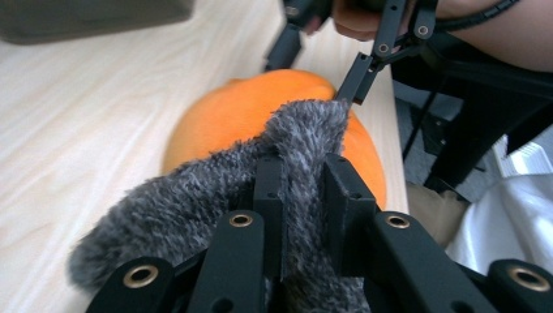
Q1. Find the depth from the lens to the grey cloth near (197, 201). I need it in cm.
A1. 9.4

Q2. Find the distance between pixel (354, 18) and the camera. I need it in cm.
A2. 21.2

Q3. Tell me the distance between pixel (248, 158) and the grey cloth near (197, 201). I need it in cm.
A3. 2.3

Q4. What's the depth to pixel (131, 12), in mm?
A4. 294

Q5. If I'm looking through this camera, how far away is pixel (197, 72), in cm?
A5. 28.8

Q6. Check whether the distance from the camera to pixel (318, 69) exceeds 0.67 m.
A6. no

